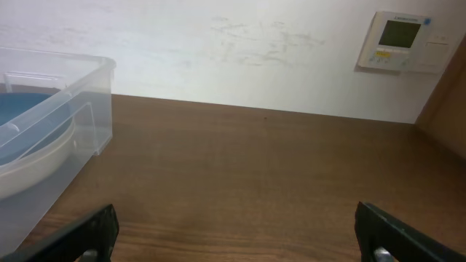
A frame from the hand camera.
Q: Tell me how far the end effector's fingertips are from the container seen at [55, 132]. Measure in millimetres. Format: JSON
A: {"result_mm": 268}
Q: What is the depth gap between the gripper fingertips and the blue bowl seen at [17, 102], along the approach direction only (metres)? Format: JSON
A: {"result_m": 0.277}
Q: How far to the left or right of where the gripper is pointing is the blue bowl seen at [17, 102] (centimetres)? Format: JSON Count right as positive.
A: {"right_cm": -33.7}
